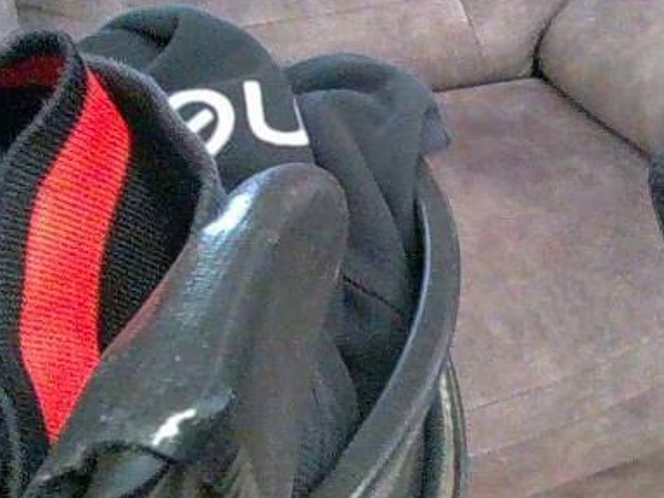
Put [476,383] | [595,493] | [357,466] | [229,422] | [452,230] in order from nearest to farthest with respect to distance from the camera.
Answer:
[229,422]
[357,466]
[452,230]
[476,383]
[595,493]

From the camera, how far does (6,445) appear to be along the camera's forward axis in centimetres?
10.5

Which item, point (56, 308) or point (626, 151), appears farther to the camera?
point (626, 151)

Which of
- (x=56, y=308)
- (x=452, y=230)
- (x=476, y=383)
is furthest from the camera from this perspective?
(x=476, y=383)

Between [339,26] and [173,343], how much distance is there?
88.8 cm

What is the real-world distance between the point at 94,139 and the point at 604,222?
62.7cm

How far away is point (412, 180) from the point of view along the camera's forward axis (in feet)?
0.75

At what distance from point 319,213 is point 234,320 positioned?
3.0 centimetres

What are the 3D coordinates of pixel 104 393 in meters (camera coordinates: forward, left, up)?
(0.063, 0.019, -0.012)

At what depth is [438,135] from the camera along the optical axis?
0.25m

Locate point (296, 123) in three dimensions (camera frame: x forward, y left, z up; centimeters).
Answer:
(22.7, 1.1, 4.0)

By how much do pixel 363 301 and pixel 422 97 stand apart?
84 mm

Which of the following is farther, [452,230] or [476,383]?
[476,383]

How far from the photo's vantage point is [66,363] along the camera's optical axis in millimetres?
115

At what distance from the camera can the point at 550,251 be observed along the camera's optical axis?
646 mm

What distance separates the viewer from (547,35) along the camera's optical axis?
3.074ft

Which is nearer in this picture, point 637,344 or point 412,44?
point 637,344

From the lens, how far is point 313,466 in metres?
0.14

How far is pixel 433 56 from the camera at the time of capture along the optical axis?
92.4 cm

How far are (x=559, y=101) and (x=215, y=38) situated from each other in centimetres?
73.5

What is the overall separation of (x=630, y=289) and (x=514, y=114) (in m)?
0.33

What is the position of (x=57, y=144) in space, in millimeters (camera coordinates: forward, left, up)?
(116, 44, 17)

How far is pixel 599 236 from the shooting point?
0.65 meters
